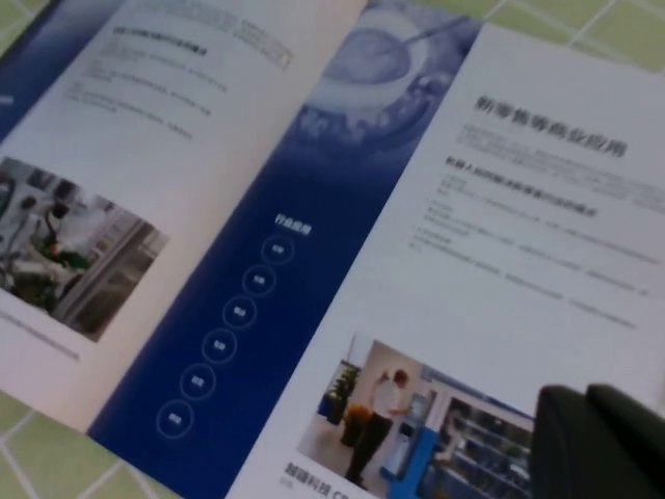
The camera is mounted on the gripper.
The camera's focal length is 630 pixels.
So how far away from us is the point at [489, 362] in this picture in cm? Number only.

27.1

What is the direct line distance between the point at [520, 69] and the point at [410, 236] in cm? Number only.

11.3

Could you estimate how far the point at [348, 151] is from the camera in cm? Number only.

32.9

